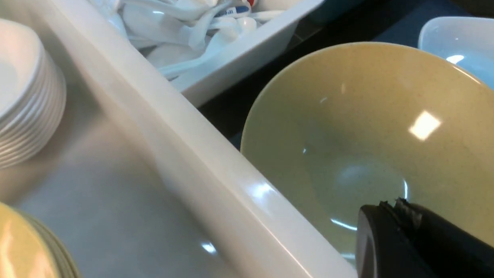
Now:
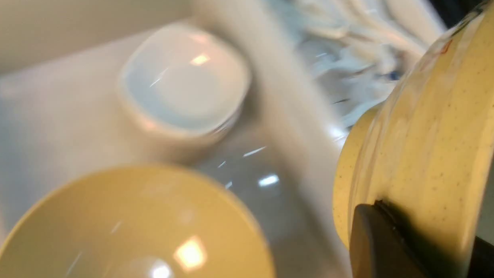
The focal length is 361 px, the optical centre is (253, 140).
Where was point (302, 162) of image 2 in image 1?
[137, 134]
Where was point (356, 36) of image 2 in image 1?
out of view
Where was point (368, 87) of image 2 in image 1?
[211, 33]
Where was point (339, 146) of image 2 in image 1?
[133, 75]
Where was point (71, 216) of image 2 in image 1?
out of view
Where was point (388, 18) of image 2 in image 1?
out of view
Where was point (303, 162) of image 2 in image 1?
[138, 134]
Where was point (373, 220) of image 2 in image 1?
on the gripper
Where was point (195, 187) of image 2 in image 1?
out of view
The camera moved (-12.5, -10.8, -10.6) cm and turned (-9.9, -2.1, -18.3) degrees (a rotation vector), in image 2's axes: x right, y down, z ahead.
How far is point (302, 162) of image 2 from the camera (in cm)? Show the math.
Match in image 1: (137, 134)
Lens distortion: small
Corrected for the turn = (137, 134) rotated by (9.9, 2.1, 18.3) degrees = (166, 37)
Disparity in x = 166 − 302 = -136 px
Pixels from centre = 166 − 253 = -87 px
Depth = (focal length × move right − pixels from centre × move ahead) ÷ disparity = (361 × (-12.5) − (-87) × (-10.6)) ÷ (-136) = (-4512.5 − 922.2) ÷ (-136) = -5434.7 ÷ (-136) = 40.0 cm
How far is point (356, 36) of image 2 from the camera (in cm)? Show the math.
Match in image 1: out of view, so can't triangulate
Depth ≈ 46.4 cm
